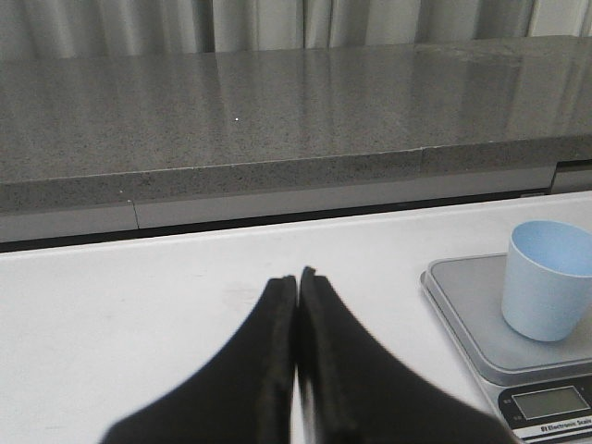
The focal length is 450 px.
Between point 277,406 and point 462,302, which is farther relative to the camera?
point 462,302

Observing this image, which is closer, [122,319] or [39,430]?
[39,430]

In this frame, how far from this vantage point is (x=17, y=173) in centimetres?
54.4

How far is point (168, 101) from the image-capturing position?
782mm

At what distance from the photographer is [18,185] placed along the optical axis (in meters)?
0.53

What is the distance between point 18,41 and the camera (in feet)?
3.37

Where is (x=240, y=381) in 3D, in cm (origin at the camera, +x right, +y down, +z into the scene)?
(-0.9, 2.8, 7.1)

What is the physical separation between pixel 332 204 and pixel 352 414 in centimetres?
57.0

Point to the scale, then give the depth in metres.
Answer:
(462,306), 0.430 metres

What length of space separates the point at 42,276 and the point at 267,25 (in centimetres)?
78.2

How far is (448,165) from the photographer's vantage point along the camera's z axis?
0.62 m

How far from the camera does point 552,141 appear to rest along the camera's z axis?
2.063 ft

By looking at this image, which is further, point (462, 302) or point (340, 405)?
point (462, 302)

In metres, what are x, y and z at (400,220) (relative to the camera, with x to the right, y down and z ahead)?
(0.143, 0.026, 0.624)

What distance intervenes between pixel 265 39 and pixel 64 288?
2.582 feet

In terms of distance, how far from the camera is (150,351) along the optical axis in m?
0.43

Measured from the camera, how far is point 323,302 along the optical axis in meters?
0.10

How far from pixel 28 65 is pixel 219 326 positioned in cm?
86.4
